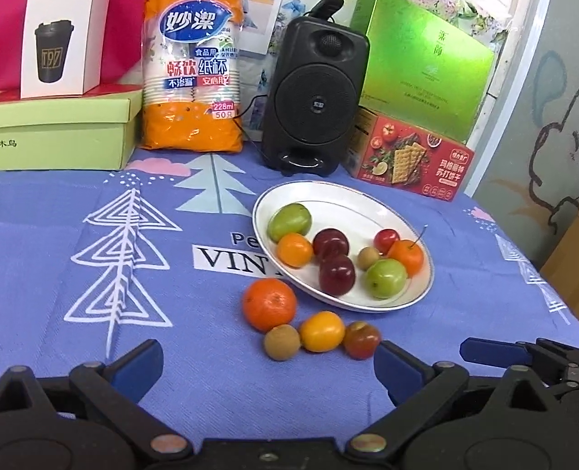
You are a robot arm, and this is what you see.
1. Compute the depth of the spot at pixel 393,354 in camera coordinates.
0.117 m
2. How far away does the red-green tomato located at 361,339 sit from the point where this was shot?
0.243 m
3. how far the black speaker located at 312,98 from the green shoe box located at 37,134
0.356 m
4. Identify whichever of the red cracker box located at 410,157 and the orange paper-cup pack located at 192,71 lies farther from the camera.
the red cracker box
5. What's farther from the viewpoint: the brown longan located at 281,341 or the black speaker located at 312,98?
the black speaker
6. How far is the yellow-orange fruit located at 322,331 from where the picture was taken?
0.238 m
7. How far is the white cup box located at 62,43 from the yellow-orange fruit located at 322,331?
0.433 m
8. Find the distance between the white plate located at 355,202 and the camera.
0.423 m
